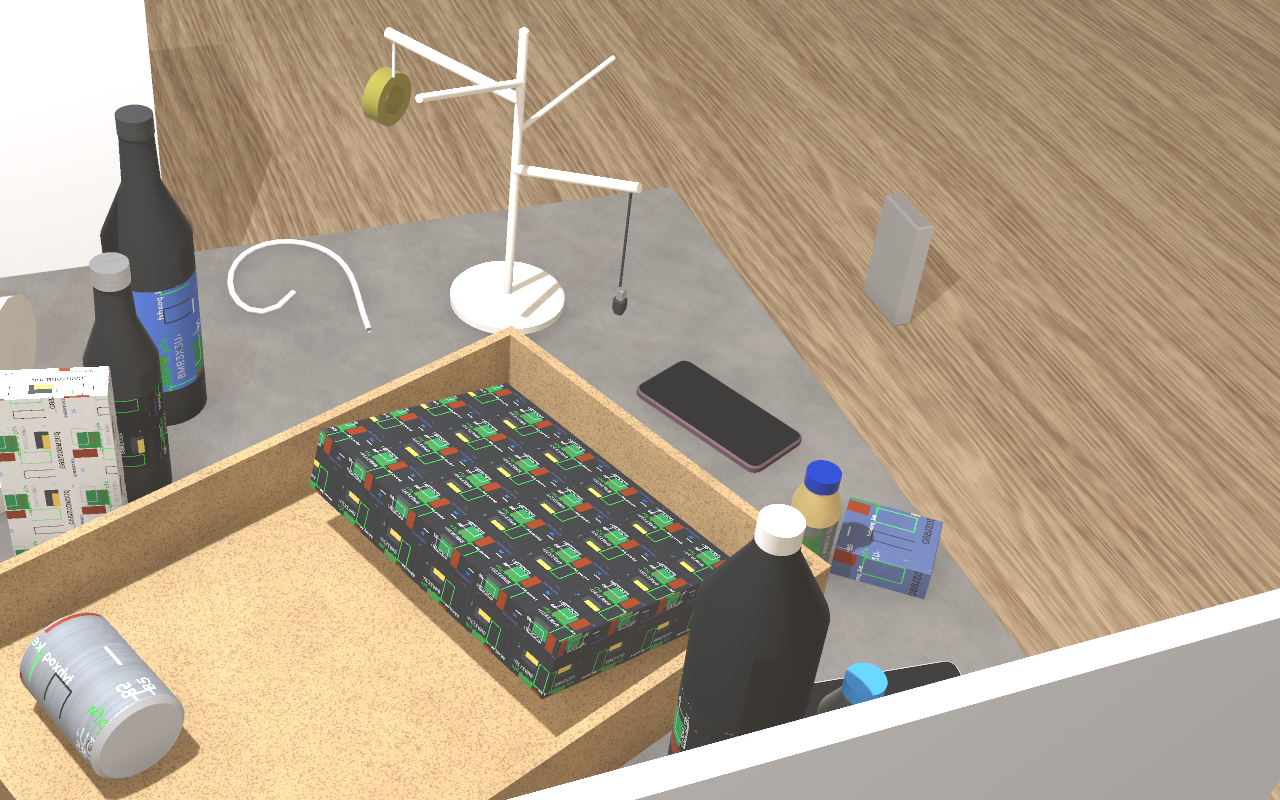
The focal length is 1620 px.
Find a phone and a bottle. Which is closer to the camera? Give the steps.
Phone: pixel (719, 416), depth ≈ 155.0 cm
Bottle: pixel (752, 638), depth ≈ 101.3 cm
Depths: 101.3 < 155.0
Closer to the camera: bottle
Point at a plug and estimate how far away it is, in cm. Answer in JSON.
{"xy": [620, 301], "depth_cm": 157.6}
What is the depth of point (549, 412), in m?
1.509
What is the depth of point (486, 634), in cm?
123.4
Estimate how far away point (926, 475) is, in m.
2.808
